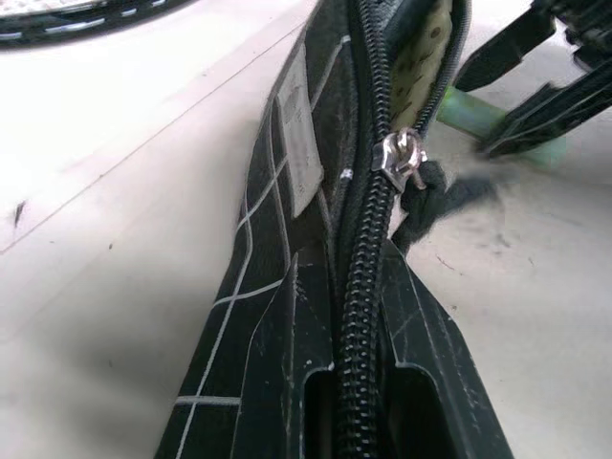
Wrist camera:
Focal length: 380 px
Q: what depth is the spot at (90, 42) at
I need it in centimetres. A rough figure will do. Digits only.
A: 28
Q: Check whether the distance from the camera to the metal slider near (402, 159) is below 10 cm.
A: Yes.
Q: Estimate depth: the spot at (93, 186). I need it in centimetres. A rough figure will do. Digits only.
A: 20
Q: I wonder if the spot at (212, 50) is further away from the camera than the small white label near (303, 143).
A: Yes.
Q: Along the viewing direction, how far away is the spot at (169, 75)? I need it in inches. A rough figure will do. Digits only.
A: 10
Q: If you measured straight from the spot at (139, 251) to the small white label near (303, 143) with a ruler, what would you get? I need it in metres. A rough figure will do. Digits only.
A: 0.11
